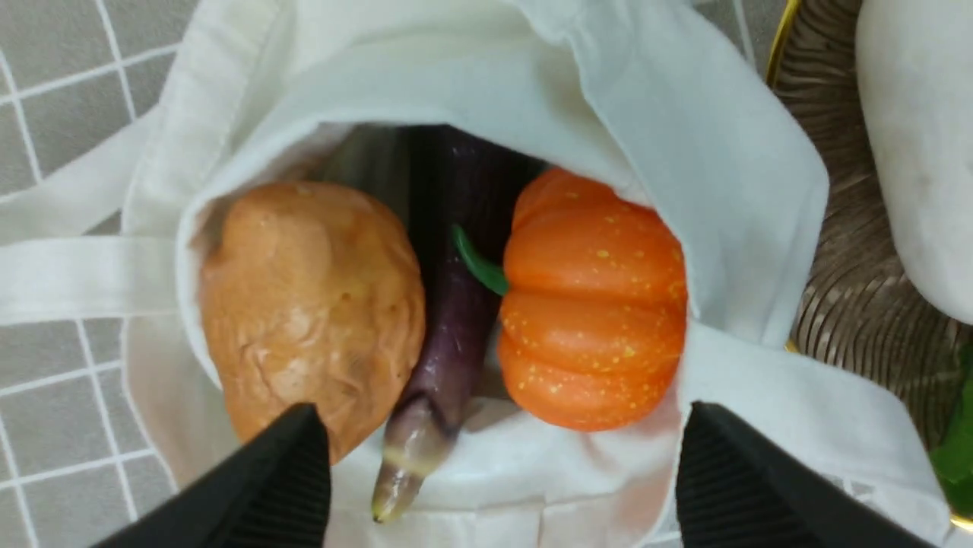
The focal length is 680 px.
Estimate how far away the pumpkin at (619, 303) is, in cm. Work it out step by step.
Actual size ~ 5.0 cm
Opposite edges: (504, 295), (686, 308)
Apparent size = sqrt((686 - 504)**2 + (308 - 295)**2) = 182 px
Depth = focal length * actual size / apparent size = 680 * 5.0 / 182 = 18.7 cm
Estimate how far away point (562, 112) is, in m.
0.160
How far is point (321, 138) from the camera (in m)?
0.179
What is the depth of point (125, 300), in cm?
19.5
